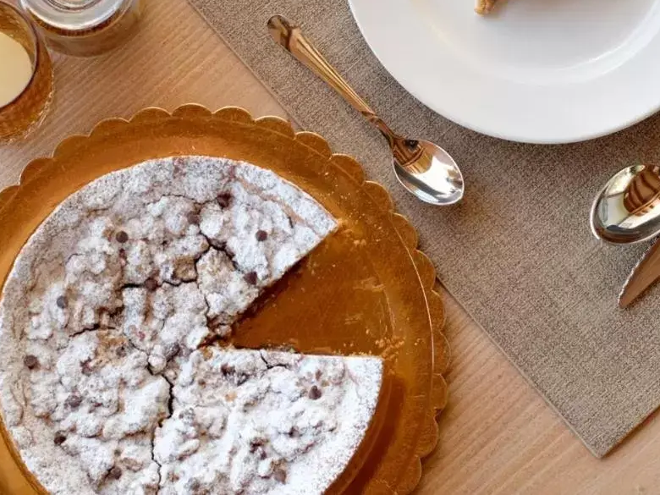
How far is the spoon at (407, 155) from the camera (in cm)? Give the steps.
Edges: (268, 30), (464, 194)
True size parallel to the image plane ≈ 14.8 cm
Apparent size = √((464 − 268)² + (194 − 30)²) = 256 px
Focal length ≈ 1870 px
Depth = focal length × true size ÷ apparent size = 1870 × 14.8 ÷ 256 = 108.1 cm
